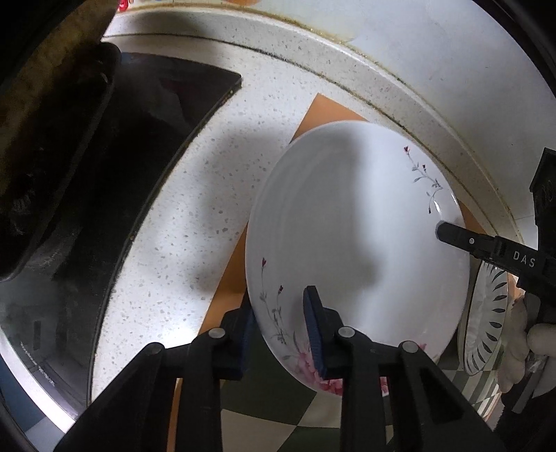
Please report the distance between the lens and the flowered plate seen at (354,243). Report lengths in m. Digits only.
0.179
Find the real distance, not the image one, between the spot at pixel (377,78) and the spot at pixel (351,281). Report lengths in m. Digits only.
0.263
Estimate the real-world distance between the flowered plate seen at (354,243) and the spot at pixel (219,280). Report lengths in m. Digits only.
0.121
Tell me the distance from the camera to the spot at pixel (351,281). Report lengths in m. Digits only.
0.175
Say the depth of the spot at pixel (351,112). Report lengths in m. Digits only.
0.224
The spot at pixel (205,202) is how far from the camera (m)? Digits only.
0.177
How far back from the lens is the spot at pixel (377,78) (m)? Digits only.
0.206
